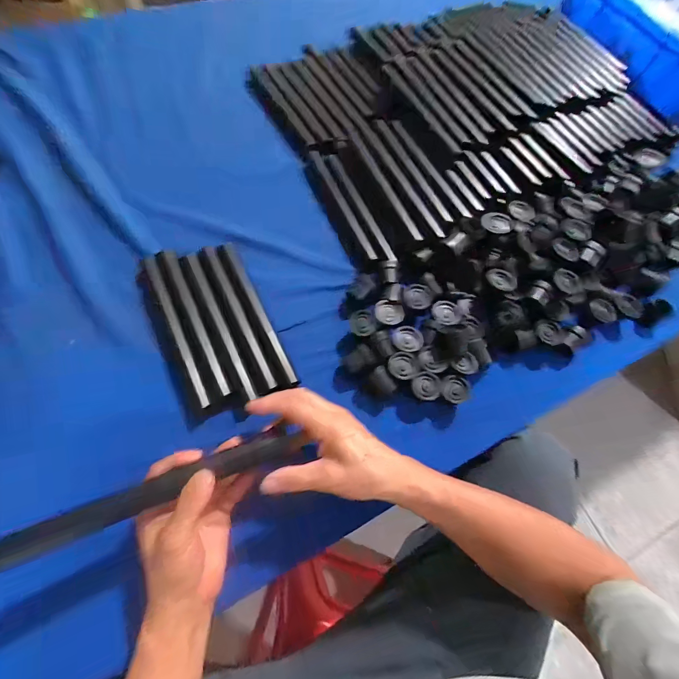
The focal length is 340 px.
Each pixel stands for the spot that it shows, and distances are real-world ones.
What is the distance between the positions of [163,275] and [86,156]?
24.2 cm

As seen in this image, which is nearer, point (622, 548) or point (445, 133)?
point (445, 133)

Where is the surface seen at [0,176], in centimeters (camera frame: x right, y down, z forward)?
(-48.0, -23.1, 48.6)

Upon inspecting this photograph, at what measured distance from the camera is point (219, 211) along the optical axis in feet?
1.69

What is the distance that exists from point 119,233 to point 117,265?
0.174ft

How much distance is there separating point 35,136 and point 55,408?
429 mm

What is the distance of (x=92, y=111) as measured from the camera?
1.778 feet

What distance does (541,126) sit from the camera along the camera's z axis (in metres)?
0.60

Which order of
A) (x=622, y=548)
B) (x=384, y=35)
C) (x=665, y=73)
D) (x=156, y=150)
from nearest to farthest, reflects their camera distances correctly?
(x=156, y=150) < (x=384, y=35) < (x=665, y=73) < (x=622, y=548)

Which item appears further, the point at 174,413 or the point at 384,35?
the point at 384,35

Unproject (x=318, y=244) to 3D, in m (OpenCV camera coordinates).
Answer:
(-0.031, -0.139, 0.504)

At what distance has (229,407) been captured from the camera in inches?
15.57

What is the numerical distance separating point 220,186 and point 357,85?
316 mm

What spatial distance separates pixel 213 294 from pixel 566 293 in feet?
1.51

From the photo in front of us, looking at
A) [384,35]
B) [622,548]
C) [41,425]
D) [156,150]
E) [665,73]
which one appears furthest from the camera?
[622,548]

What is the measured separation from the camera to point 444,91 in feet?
1.84

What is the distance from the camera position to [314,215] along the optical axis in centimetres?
52.1

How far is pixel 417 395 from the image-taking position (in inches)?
16.19

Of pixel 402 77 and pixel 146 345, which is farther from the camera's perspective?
pixel 402 77

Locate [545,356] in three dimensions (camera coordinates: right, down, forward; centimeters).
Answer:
(27.4, 2.2, 45.6)

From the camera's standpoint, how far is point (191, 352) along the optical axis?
41.3 cm

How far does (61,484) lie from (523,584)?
46.6 centimetres

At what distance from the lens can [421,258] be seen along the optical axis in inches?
18.43
